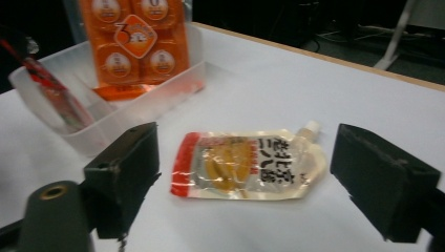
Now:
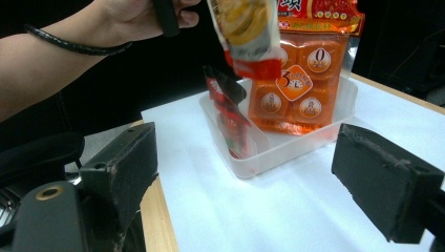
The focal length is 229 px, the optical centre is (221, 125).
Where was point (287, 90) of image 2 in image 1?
[131, 47]
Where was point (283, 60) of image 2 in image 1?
[115, 11]
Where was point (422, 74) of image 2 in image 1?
[292, 30]
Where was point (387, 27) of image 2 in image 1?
out of view
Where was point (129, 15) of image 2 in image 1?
out of view
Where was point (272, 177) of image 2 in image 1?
hidden
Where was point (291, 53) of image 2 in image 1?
[121, 0]
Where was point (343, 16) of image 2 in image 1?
out of view
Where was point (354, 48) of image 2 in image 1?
out of view
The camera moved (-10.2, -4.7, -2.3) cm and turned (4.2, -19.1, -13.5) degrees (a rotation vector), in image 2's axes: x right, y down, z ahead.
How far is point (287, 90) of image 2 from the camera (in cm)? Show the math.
In image 1: (131, 47)
Lens distortion: small
Corrected for the turn = (131, 47) rotated by (-4.2, 19.1, 13.5) degrees = (229, 60)
Disparity in x = 229 - 287 = -58 px
Pixels from centre = 229 - 221 = 8 px
Depth = (focal length * move right - pixels from centre * move ahead) / disparity = (229 * (-10.2) - 8 * (-2.3)) / (-58) = (-2335.8 - (-18.4)) / (-58) = -2317.4 / (-58) = 40.0 cm
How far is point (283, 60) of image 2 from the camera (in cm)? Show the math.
In image 1: (115, 11)
Lens distortion: small
Corrected for the turn = (115, 11) rotated by (-4.2, 19.1, 13.5) degrees = (223, 28)
Disparity in x = 223 - 283 = -60 px
Pixels from centre = 223 - 221 = 2 px
Depth = (focal length * move right - pixels from centre * move ahead) / disparity = (229 * (-10.2) - 2 * (-2.3)) / (-60) = (-2335.8 - (-4.6)) / (-60) = -2331.2 / (-60) = 38.9 cm
